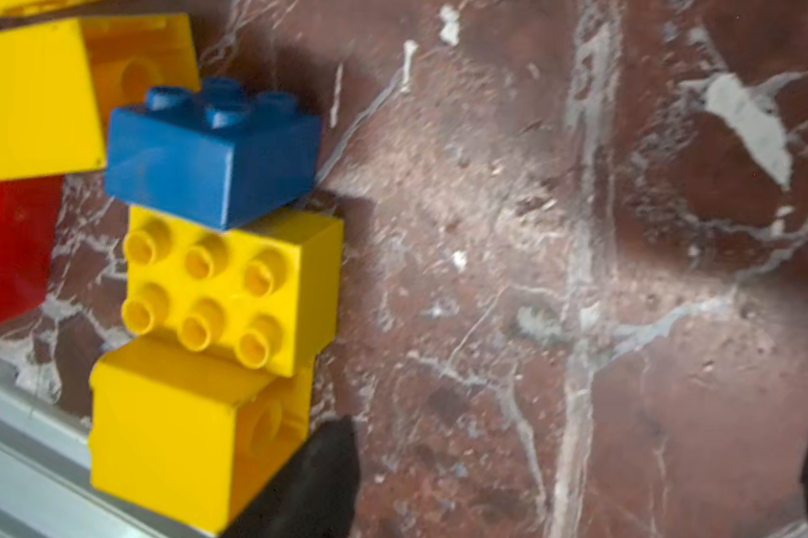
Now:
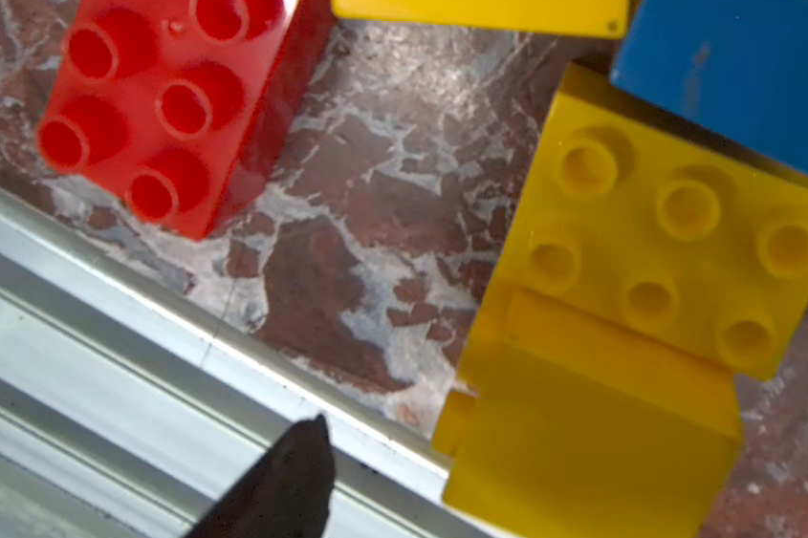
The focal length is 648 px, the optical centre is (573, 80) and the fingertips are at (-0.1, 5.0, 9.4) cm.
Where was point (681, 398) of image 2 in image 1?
[203, 390]
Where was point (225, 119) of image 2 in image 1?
out of view
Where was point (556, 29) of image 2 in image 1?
[78, 169]
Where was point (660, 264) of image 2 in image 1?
[193, 305]
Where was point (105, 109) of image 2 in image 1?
out of view
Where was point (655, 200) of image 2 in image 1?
[181, 263]
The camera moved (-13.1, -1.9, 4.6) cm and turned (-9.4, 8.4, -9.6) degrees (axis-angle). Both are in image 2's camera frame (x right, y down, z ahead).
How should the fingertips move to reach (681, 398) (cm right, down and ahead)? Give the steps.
Same point in image 1: (203, 390)
Lens distortion: small
With the camera's turn undone = (203, 390) rotated by (9.4, -8.4, 9.6) degrees = (50, 218)
Disparity in x = 50 − 681 = -631 px
Pixels from centre = 50 − 573 = -523 px
Depth = (focal length × move right − pixels from centre × move ahead) ÷ disparity = (648 × (-13.1) − (-523) × 4.6) ÷ (-631) = (-8488.8 − (-2405.8)) ÷ (-631) = -6083 ÷ (-631) = 9.6 cm
Right of the camera ≈ 1.6 cm
Down from the camera ≈ 4.4 cm
From the fingertips = (right, down, depth) − fingertips = (1.6, 4.4, 9.6) − (-0.1, 5.0, 9.4) = (1.7, -0.6, 0.2) cm
Would closing now pinch that exact spot? yes
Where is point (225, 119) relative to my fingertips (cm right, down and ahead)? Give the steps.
Same point in image 1: out of view, so can't triangulate
Estimated depth ≈ 10.2 cm
Right of the camera = (x − centre x) × depth ÷ focal length = (225 − 573) × 10.2 ÷ 648 = -5.5 cm
Down from the camera = (y − centre y) × depth ÷ focal length = (119 − 80) × 10.2 ÷ 648 = 0.6 cm
From the fingertips = (right, down, depth) − fingertips = (-5.5, 0.6, 10.2) − (-0.1, 5.0, 9.4) = (-5.4, -4.4, 0.8) cm
Would closing now pinch that exact spot? no
